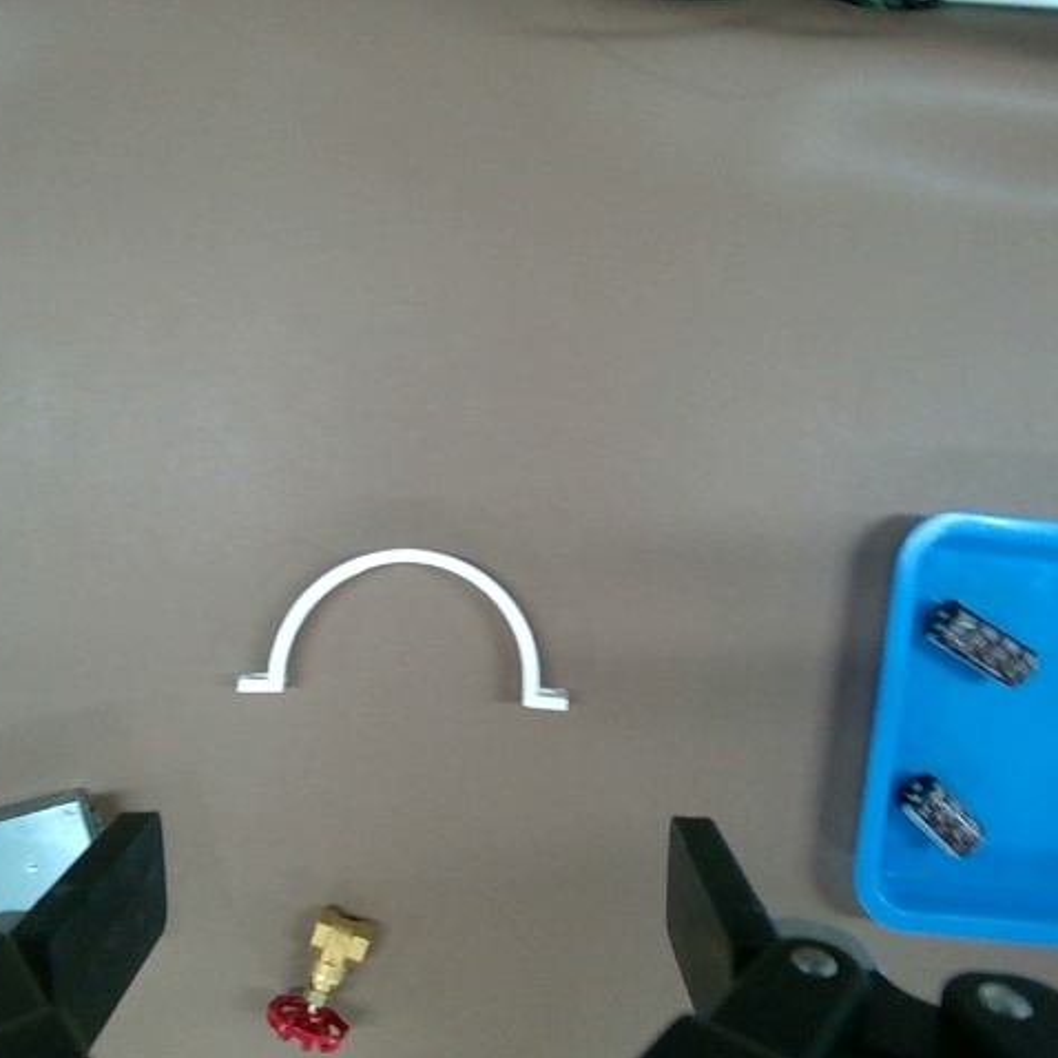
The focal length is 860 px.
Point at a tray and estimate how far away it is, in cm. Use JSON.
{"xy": [1045, 755], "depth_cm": 55.5}
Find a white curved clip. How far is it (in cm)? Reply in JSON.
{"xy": [268, 682], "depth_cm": 51.3}
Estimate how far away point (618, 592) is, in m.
0.542
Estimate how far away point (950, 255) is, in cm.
53.7
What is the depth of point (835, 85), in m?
0.529
